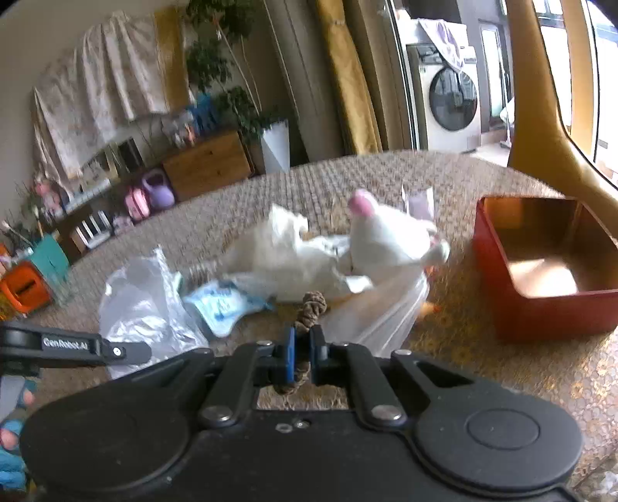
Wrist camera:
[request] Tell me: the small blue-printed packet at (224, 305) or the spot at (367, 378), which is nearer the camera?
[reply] the spot at (367, 378)
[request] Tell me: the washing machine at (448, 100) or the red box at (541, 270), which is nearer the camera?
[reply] the red box
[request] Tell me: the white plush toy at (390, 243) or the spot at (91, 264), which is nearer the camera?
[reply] the white plush toy at (390, 243)
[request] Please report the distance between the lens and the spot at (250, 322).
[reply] 32.8 cm
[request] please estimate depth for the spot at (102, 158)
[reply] 152.2 cm
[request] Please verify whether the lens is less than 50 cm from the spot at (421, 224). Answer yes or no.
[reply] yes
